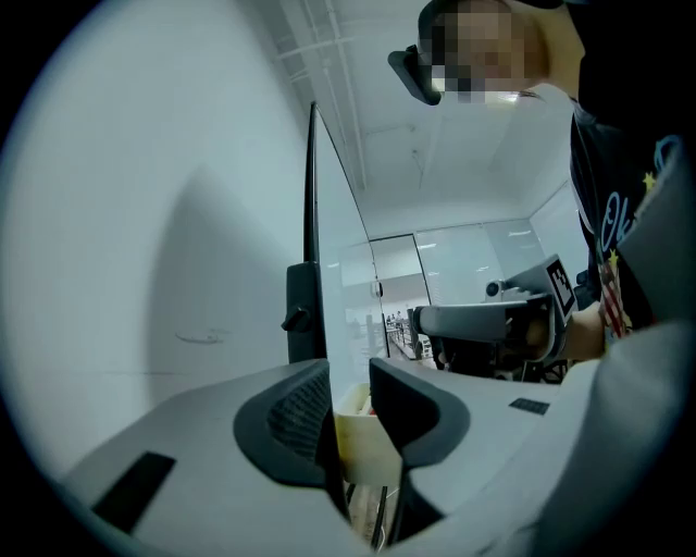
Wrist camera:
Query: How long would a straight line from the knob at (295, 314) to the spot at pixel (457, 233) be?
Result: Approximately 276.0 cm.
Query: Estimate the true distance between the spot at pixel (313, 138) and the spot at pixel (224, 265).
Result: Approximately 36.2 cm.
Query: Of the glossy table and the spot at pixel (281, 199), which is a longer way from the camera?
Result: Not in this picture.
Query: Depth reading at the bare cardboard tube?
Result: Not in frame.
